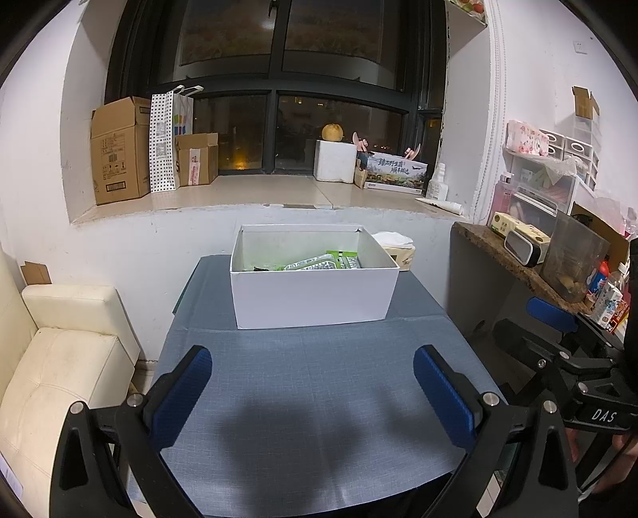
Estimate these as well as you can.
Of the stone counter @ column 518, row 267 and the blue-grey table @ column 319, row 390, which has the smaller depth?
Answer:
The blue-grey table.
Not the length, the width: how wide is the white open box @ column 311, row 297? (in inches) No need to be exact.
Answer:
Roughly 11 inches.
